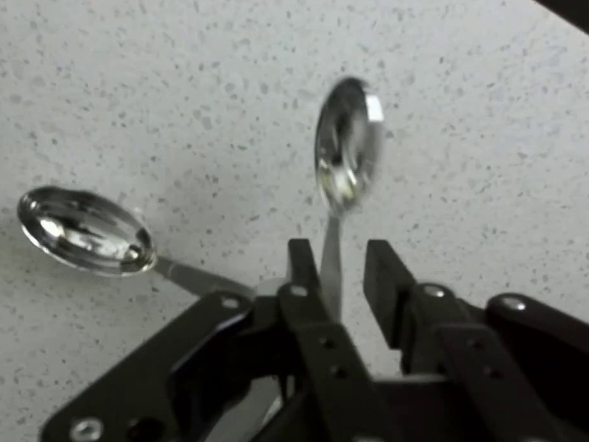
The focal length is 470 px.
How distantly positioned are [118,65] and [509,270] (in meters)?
0.199

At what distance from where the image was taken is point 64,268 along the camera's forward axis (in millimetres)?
185

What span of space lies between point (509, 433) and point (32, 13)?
189 millimetres

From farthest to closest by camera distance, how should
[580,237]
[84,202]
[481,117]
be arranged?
[580,237], [481,117], [84,202]

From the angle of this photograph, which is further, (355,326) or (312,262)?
(355,326)

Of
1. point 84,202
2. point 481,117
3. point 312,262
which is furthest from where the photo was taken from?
point 481,117

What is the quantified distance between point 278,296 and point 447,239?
0.406 feet

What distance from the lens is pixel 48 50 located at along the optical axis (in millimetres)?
167

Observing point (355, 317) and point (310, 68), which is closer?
point (310, 68)

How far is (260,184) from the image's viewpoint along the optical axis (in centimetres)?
19.7

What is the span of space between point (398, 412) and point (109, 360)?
15.1cm

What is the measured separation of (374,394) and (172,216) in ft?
0.428

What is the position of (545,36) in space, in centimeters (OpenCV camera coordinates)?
(10.7, -8.0, 21.3)

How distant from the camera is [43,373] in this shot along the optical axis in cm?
19.3

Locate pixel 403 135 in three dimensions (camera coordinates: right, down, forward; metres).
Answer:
(0.047, -0.037, 0.208)

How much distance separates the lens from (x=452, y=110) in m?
0.210

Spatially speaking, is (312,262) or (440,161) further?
(440,161)

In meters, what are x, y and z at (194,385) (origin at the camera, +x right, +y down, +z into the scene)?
(-0.021, 0.035, 0.098)

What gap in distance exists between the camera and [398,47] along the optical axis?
0.198 metres

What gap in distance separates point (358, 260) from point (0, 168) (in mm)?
153

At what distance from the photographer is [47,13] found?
0.164m

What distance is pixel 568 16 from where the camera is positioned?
0.703ft

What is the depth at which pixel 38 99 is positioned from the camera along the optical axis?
0.556 ft
